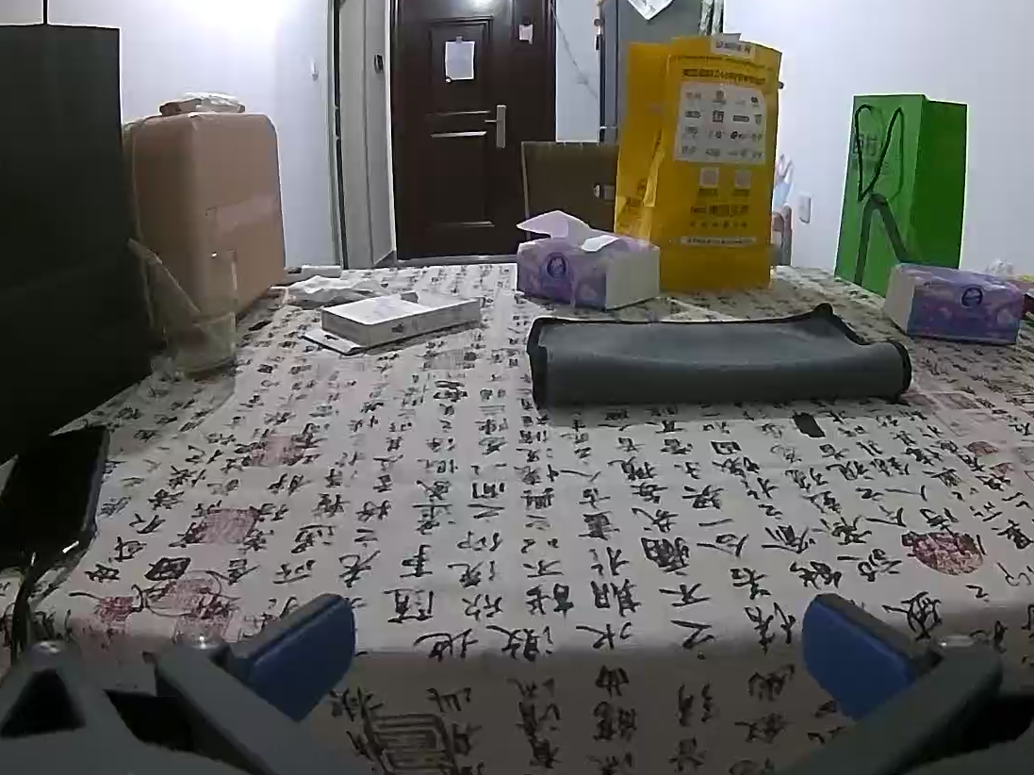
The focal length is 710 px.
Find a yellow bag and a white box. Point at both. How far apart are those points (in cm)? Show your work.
Yellow bag: pixel (703, 163), depth ≈ 76.3 cm
White box: pixel (402, 319), depth ≈ 63.7 cm
Difference in the image plane ≈ 36.8 cm
Depth difference = 76.3 - 63.7 = 12.6 cm
Straight-line distance = √(difference in the image plane² + depth difference²) = √(36.8² + 12.6²) = 38.9 cm
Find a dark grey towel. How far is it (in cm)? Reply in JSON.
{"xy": [717, 364], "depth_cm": 50.0}
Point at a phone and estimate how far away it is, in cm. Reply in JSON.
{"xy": [48, 498], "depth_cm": 33.5}
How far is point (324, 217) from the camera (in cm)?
345.1
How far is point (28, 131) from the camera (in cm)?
36.5
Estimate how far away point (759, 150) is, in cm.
77.7
